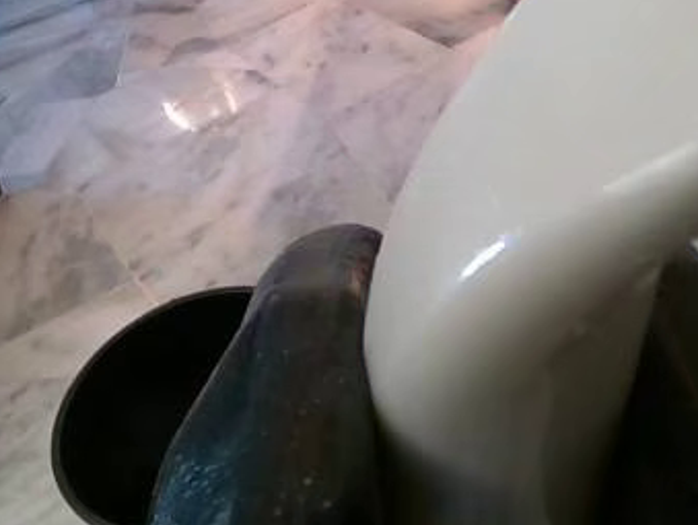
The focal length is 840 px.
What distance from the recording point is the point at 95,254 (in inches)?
53.62

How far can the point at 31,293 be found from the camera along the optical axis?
1.327 meters

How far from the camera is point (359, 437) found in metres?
0.064

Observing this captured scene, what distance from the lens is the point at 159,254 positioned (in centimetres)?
132.5

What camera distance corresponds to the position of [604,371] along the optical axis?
5.9 cm

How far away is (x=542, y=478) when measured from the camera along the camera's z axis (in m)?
0.064

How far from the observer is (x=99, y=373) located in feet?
2.659

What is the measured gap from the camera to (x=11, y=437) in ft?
3.654
